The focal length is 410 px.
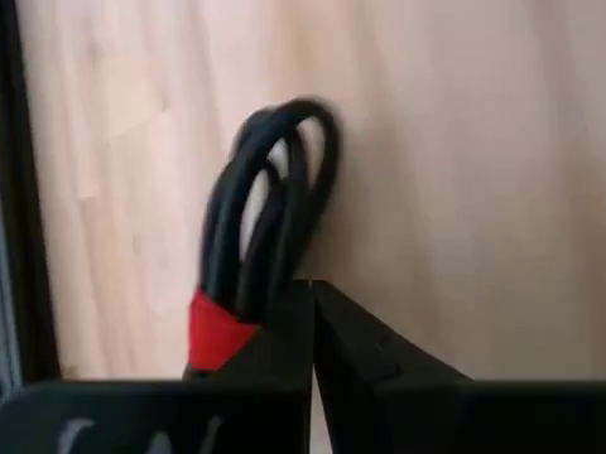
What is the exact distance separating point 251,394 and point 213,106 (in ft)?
0.395

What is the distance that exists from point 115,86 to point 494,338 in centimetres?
16.6

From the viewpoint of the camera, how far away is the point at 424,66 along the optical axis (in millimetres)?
101

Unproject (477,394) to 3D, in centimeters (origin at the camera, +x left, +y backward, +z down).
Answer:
(-1.5, -3.6, 1.5)

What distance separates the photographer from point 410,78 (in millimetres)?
103

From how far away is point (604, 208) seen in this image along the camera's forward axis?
8.4 centimetres

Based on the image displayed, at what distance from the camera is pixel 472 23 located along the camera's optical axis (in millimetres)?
95

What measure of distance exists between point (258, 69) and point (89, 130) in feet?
0.324

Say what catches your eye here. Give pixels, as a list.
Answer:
- red band (215,331)
- coiled black USB cable (274,201)

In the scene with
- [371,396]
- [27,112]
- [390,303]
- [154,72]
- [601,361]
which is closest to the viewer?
[371,396]

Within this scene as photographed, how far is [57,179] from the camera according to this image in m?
0.197

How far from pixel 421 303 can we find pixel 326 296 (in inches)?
1.03

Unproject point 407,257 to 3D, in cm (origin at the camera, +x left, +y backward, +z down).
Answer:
(-2.6, -10.5, 0.8)

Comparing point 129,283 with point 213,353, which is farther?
point 129,283

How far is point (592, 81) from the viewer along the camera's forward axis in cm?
8.5

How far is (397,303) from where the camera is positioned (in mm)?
107

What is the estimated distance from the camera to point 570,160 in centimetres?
8.7
